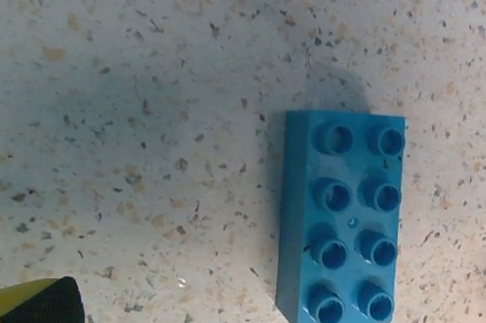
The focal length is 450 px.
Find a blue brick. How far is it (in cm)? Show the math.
Position in the image: (342, 164)
Edge pixels: (281, 219), (397, 226)
Apparent size = √((397 - 281)² + (226 - 219)²) = 116 px
True size ≈ 3.6 cm
Depth = focal length × true size / apparent size = 450 × 3.6 / 116 = 14.0 cm
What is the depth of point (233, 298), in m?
0.138
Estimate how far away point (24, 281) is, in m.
0.119
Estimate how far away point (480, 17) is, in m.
0.165
